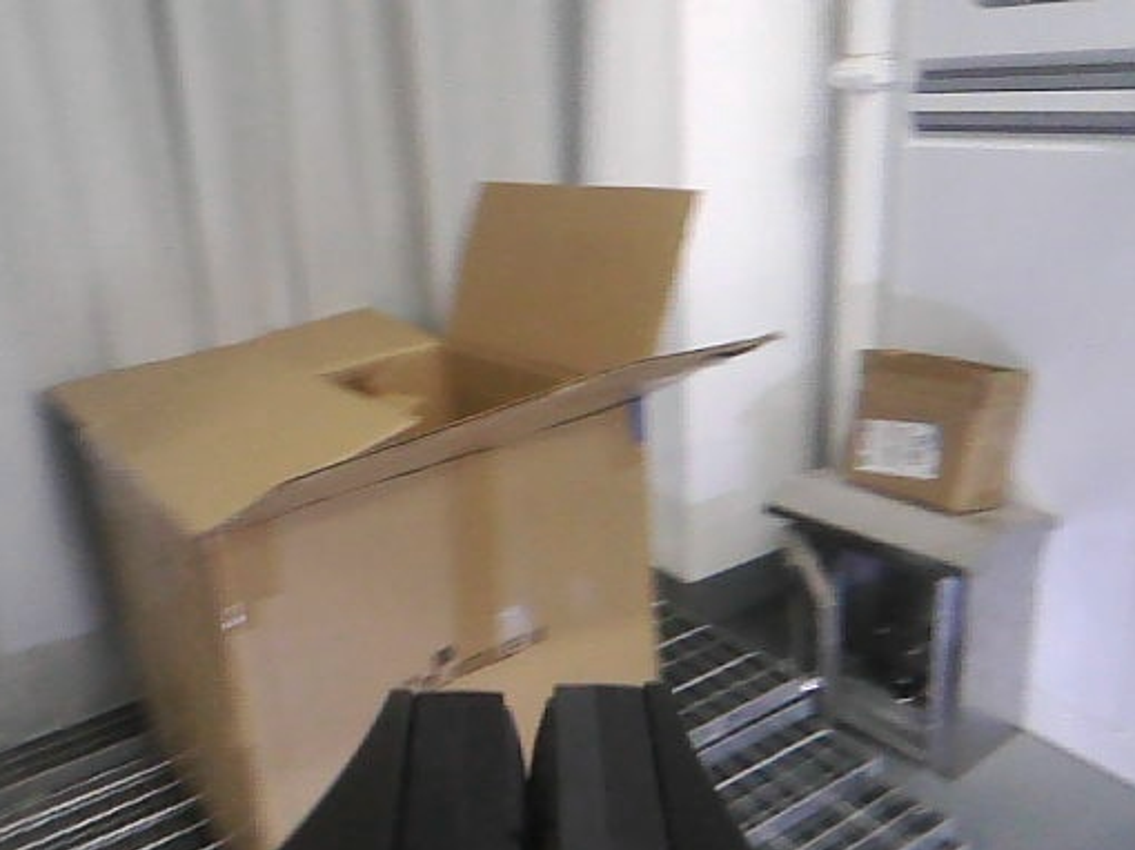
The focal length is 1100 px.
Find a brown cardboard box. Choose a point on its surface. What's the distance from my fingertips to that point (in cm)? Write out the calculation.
Where the fingertips would meet: pixel (528, 757), depth ≈ 12.0 cm
Brown cardboard box: pixel (935, 423), depth ≈ 154.8 cm
Forward = object depth - fingertip depth = 154.8 - 12.0 = 142.8 cm
Right of the fingertips ≈ 57.4 cm
Down from the fingertips ≈ -11.3 cm
Distance = sqrt(forward^2 + right^2 + down^2) = sqrt(142.8^2 + 57.4^2 + (-11.3)^2) = 154.3 cm
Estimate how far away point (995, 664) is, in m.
1.582
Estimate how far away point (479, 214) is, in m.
1.506
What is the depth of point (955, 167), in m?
1.575
